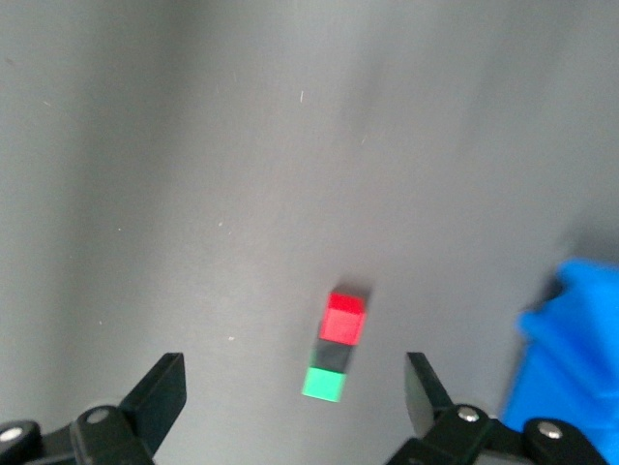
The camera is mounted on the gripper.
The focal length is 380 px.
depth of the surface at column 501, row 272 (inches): 15
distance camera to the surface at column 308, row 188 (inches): 14
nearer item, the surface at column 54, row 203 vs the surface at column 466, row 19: surface at column 466, row 19
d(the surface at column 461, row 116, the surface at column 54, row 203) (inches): 16
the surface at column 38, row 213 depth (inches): 15
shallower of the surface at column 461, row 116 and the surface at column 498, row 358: surface at column 461, row 116
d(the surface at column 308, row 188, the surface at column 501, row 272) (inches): 8
